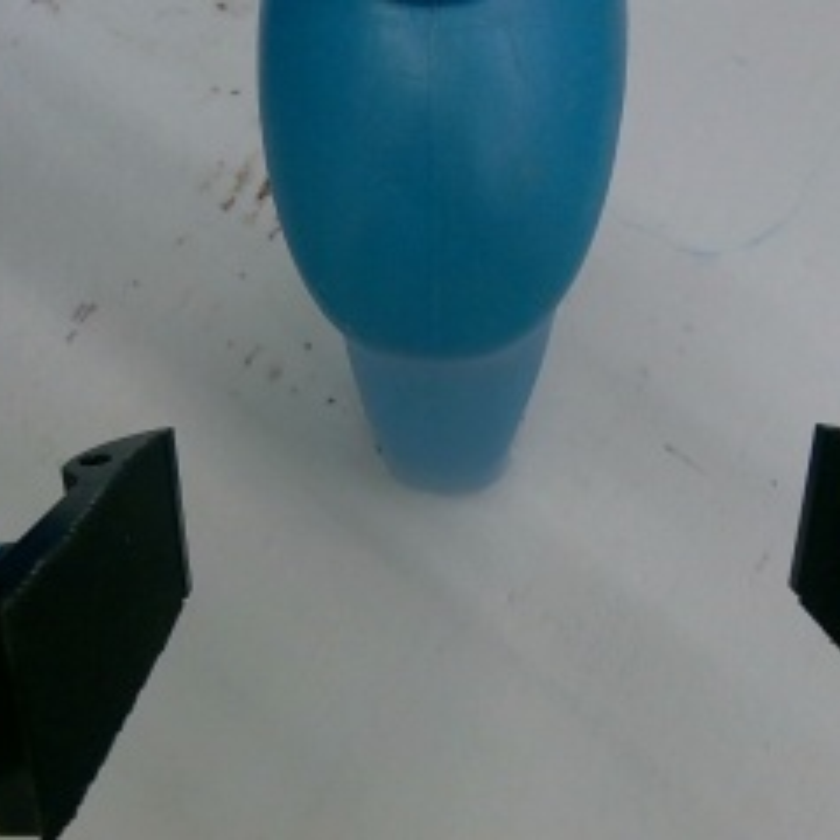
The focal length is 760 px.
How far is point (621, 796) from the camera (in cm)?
22.1
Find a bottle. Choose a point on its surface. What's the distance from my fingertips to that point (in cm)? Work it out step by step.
Where the fingertips would meet: at (467, 478), depth ≈ 11.2 cm
Bottle: at (446, 194), depth ≈ 9.3 cm
Forward = object depth − fingertip depth = 9.3 − 11.2 = -1.9 cm
Right of the fingertips ≈ -0.4 cm
Down from the fingertips ≈ -3.6 cm
Total distance = √(forward² + right² + down²) = √((-1.9)² + (-0.4)² + (-3.6)²) = 4.1 cm
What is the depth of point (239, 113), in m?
0.285
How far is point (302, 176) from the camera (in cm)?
9.8
